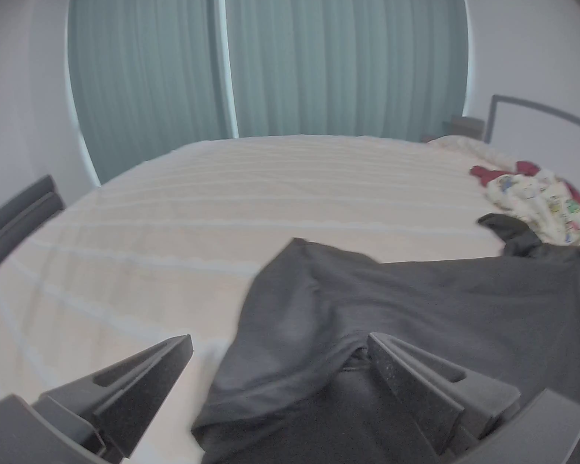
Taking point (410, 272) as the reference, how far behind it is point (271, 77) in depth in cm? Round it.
~92 centimeters
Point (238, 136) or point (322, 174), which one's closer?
point (322, 174)
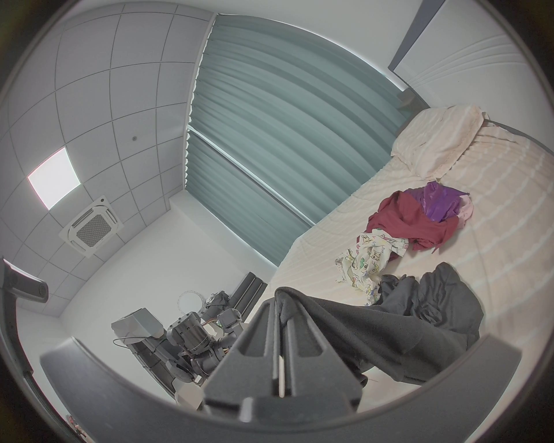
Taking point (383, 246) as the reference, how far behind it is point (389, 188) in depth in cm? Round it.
~30 centimeters
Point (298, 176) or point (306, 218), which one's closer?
point (298, 176)
